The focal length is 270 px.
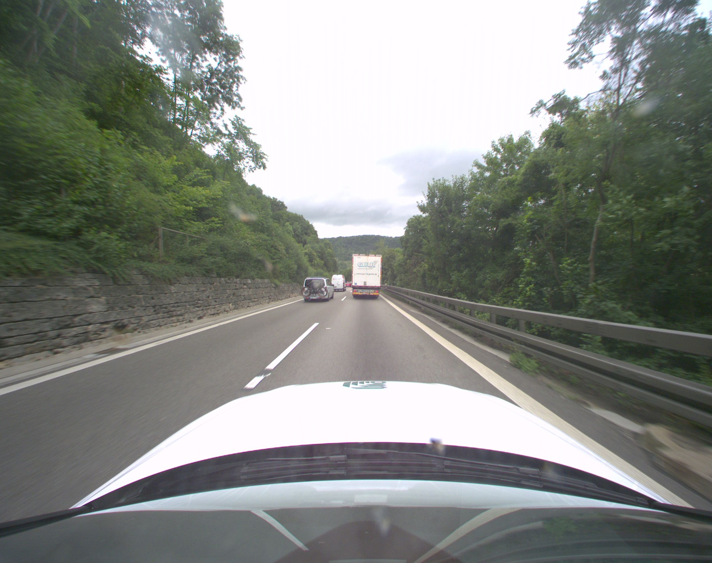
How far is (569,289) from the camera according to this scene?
31.9 feet

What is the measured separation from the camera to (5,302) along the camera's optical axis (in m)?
4.96

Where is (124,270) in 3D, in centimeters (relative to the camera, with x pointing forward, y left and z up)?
(760, 676, 25)

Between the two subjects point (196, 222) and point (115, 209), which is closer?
point (115, 209)

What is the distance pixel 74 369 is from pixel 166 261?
5.76 metres

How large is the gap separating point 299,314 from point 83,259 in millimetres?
7411

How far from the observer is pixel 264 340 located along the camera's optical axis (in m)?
6.85

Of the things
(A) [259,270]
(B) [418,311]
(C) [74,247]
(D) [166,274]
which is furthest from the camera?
(A) [259,270]

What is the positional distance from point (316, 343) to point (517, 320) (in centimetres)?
458

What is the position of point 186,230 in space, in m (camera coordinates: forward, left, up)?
(11.22, 7.35, 2.05)

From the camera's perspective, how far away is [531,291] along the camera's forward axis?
38.2 ft

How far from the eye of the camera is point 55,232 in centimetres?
598

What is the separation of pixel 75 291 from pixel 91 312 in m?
0.57

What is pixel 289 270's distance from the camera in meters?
25.6

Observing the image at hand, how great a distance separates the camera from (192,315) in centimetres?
1003

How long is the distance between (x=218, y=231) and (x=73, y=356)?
336 inches

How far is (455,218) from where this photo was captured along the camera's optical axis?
20.0 meters

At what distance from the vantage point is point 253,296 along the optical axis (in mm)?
16022

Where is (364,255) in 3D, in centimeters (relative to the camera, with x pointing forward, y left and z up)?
(2248, -32, 205)

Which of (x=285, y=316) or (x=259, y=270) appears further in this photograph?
(x=259, y=270)

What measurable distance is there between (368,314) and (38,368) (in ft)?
31.9

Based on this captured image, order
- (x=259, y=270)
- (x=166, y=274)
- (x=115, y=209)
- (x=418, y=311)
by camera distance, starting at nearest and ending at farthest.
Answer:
(x=115, y=209)
(x=166, y=274)
(x=418, y=311)
(x=259, y=270)

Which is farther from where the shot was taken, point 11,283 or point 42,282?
point 42,282
